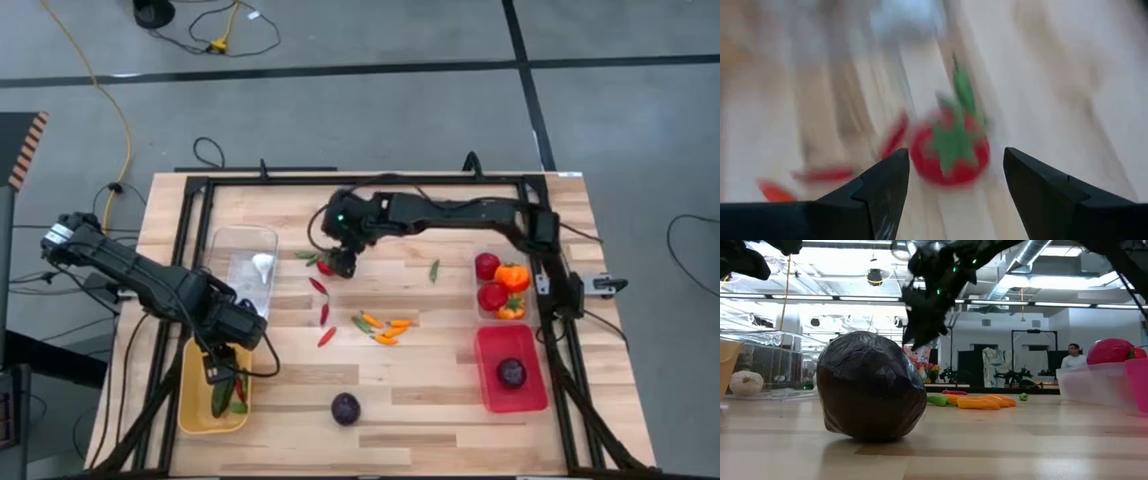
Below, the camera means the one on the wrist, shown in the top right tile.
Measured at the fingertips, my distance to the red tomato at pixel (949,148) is 5 centimeters.
